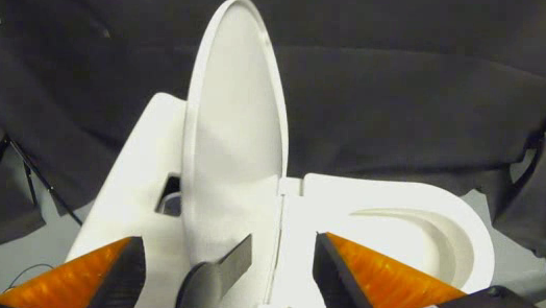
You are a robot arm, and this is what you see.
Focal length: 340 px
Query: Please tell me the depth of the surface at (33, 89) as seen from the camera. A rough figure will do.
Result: The camera is 68cm from the surface at (33, 89).
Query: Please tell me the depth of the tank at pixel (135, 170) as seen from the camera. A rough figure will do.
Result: The camera is 43cm from the tank at pixel (135, 170).
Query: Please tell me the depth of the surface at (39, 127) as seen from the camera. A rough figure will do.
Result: The camera is 76cm from the surface at (39, 127).
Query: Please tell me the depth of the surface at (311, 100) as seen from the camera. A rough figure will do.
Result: The camera is 78cm from the surface at (311, 100).
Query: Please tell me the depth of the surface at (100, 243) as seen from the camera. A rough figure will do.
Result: The camera is 34cm from the surface at (100, 243).
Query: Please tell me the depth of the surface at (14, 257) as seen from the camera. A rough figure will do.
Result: The camera is 90cm from the surface at (14, 257).
